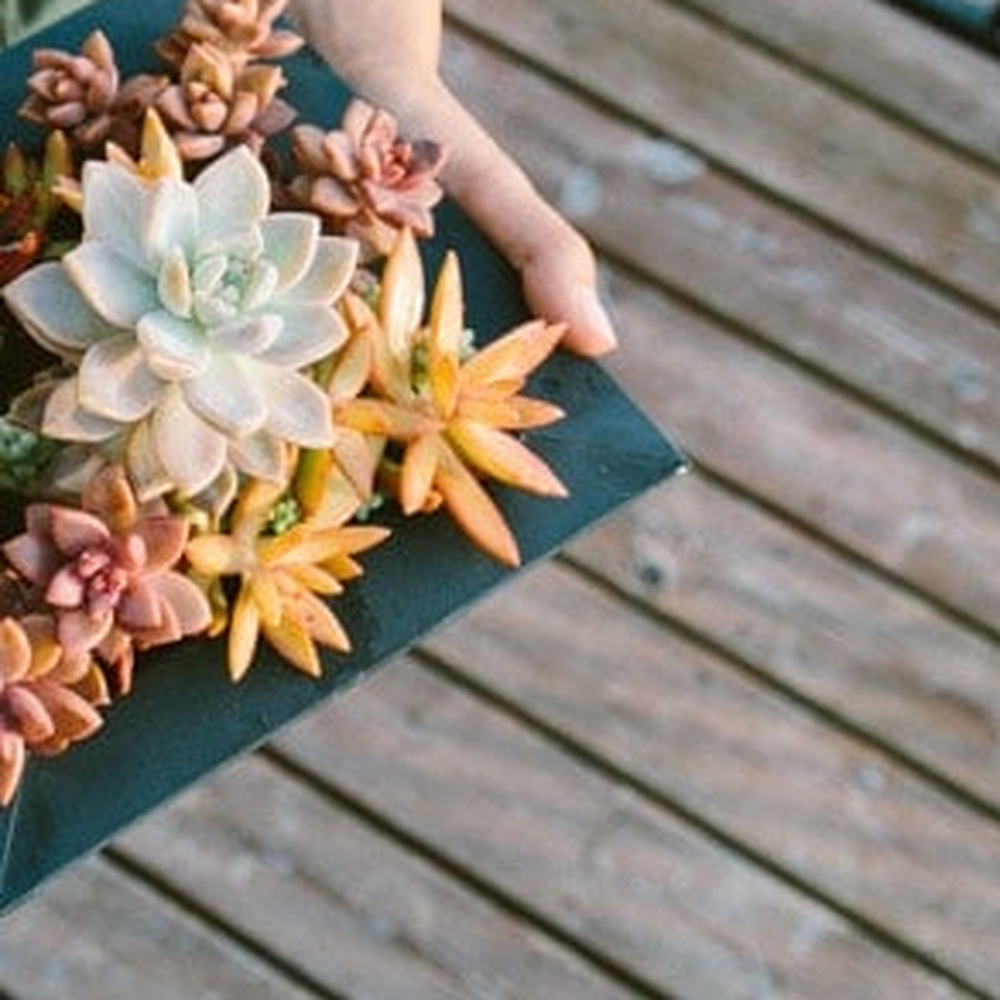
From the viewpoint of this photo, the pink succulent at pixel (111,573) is 83.0 centimetres away.
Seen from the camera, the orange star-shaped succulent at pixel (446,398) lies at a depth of 86.8 centimetres.
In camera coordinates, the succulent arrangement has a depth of 82.3 centimetres.
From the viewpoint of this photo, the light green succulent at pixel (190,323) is 82.2 centimetres away.
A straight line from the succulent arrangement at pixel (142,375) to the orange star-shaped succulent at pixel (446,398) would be 10.0 centimetres long.
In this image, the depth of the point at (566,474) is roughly 91.8 centimetres.
